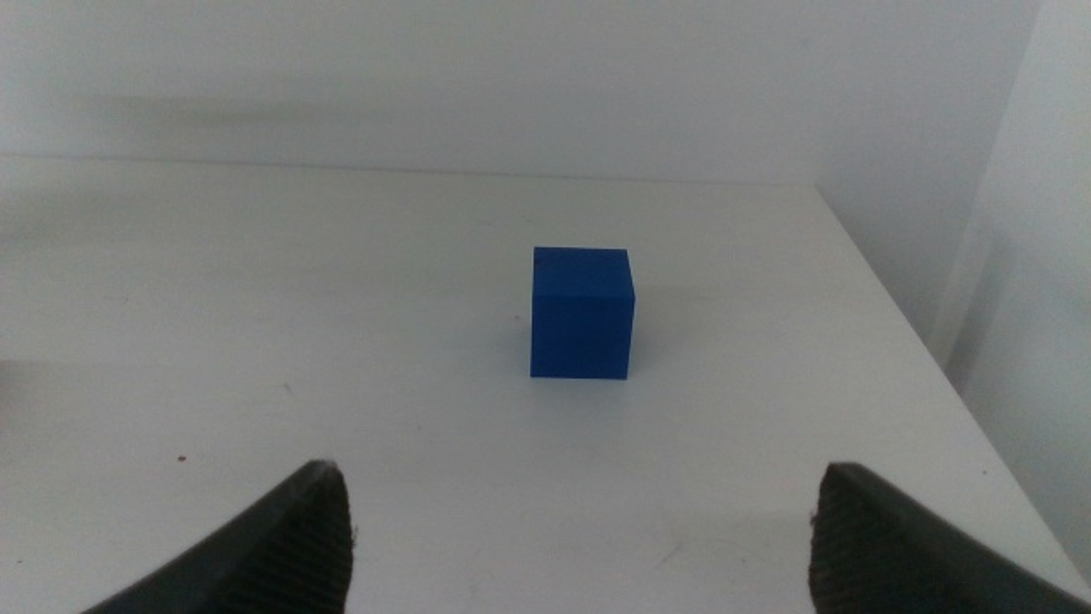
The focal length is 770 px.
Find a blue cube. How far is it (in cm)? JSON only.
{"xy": [585, 295], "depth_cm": 37.4}
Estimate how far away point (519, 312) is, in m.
0.458
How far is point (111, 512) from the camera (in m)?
0.314
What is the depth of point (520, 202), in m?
0.599
